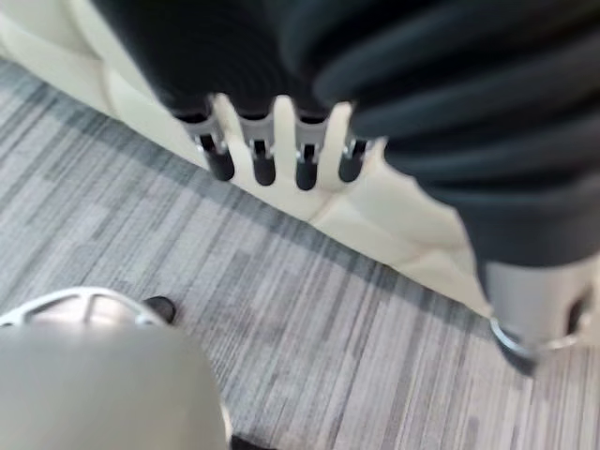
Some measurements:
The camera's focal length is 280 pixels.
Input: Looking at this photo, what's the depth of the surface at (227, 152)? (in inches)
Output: The depth is 6.5 in.
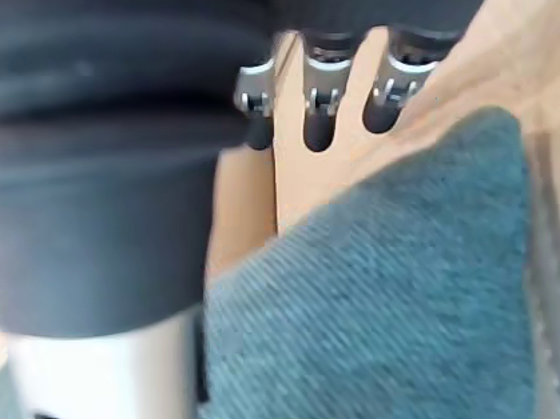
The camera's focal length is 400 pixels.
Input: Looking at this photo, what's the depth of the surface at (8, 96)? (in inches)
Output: The depth is 1.7 in.
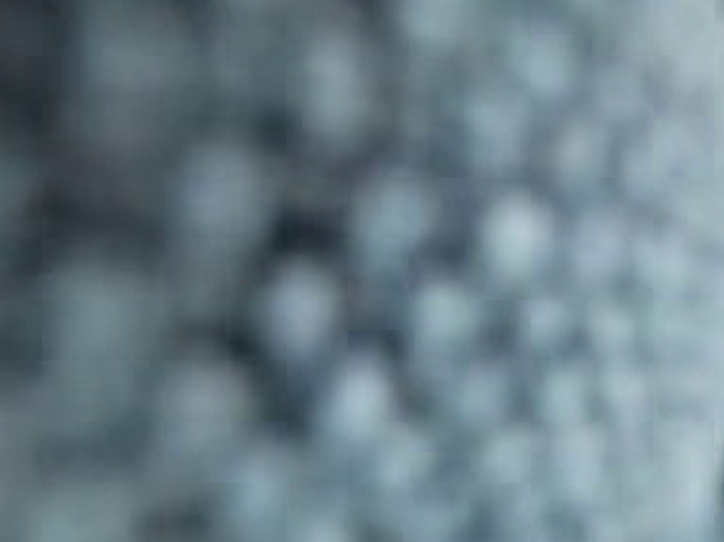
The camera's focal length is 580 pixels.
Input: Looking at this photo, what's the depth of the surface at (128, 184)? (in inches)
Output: The depth is 1.9 in.
